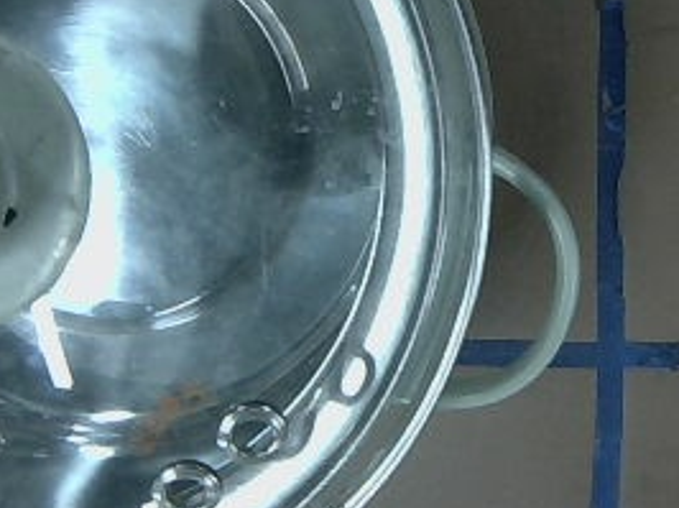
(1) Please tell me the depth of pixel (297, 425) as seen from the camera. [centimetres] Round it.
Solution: about 31 cm
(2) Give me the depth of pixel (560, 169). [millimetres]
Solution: about 419 mm
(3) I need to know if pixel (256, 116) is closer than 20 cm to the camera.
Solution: no
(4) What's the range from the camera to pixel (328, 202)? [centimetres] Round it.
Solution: about 39 cm
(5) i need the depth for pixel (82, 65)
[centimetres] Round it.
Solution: about 39 cm
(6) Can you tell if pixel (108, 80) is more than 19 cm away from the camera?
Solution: yes
